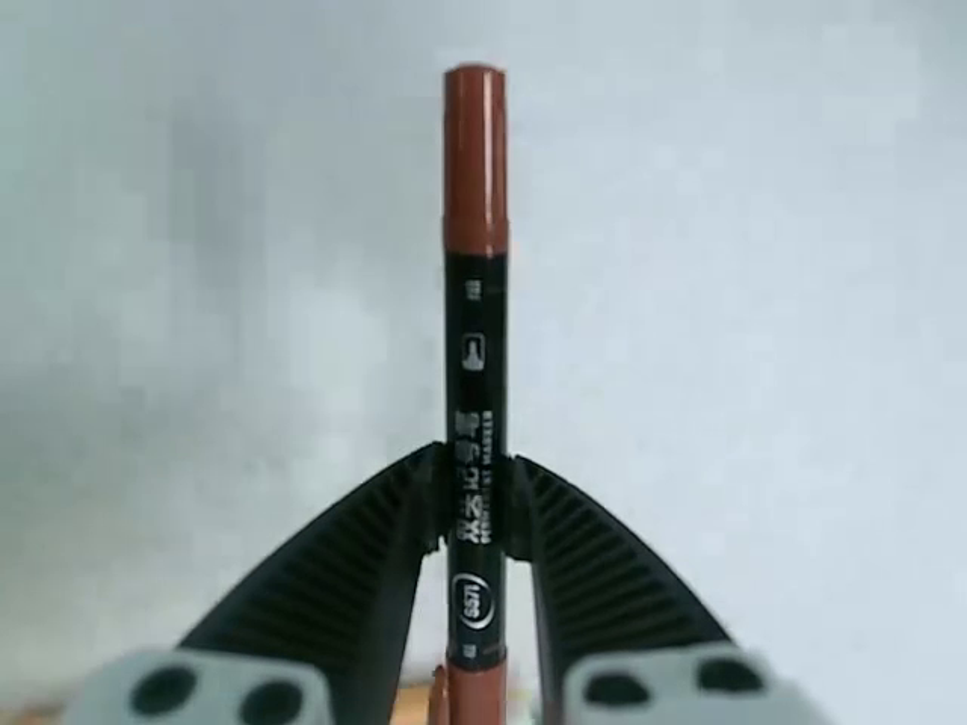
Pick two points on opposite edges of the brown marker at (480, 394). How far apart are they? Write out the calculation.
Real size ≈ 1.1 cm
Edges: (446, 395), (506, 394)
Size in the image = √((506 - 446)² + (395 - 394)²) = 60 px
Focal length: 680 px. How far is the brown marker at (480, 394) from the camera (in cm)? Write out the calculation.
Depth = focal length × real size / size in the image = 680 × 1.1 / 60 = 12.5 cm
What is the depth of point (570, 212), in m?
0.196
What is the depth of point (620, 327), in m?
0.202
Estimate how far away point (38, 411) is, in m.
0.169
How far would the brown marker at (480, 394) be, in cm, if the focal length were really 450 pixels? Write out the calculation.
Depth = focal length × real size / size in the image = 450 × 1.1 / 60 = 8.3 cm
